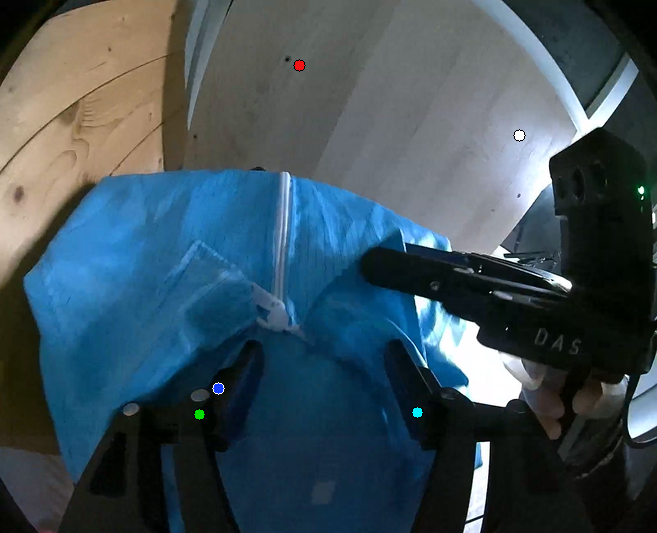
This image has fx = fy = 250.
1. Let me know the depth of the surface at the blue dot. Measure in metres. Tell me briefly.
It's roughly 0.077 meters from the lens.
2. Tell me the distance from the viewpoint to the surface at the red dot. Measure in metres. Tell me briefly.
Estimated at 0.214 meters.
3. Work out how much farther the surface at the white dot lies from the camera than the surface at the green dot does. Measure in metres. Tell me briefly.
0.197 meters more distance.
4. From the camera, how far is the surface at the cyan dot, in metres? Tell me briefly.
That's 0.073 meters.
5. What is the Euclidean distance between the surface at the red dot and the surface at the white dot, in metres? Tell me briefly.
Estimated: 0.339 meters.
